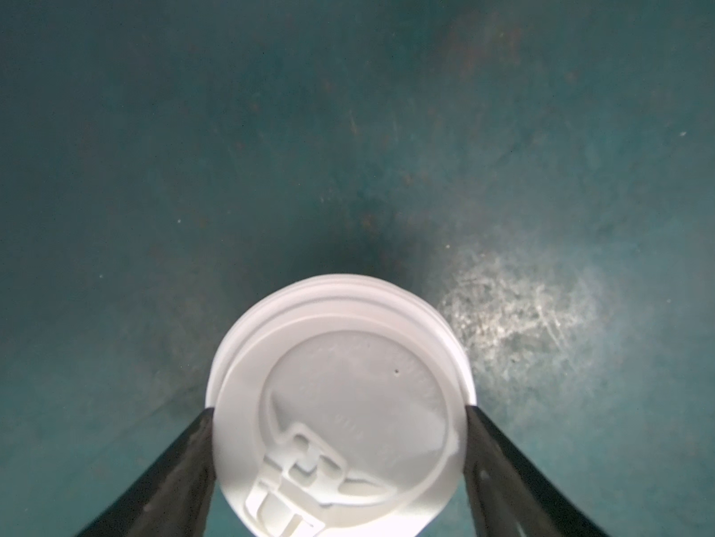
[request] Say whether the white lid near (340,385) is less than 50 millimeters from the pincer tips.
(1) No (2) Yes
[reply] 2
